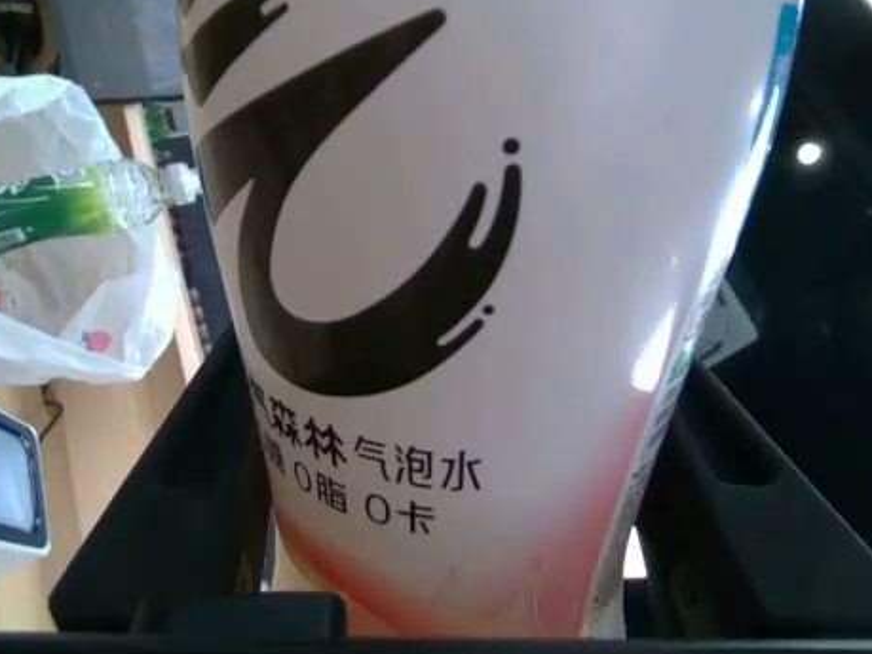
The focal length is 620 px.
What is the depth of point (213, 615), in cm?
6.1
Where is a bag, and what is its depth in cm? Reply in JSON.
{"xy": [52, 312], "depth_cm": 65.8}
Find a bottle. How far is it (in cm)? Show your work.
Location: (94, 200)
Opposite edges: (59, 174), (73, 235)
Span in pixels = √((73 − 59)² + (235 − 174)²) = 63 px
Physical span ≈ 5.5 cm
Distance from the camera = focal length × physical span / span in pixels = 620 × 5.5 / 63 = 54.1 cm
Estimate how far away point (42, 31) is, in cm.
83.9
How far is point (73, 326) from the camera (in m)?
0.624
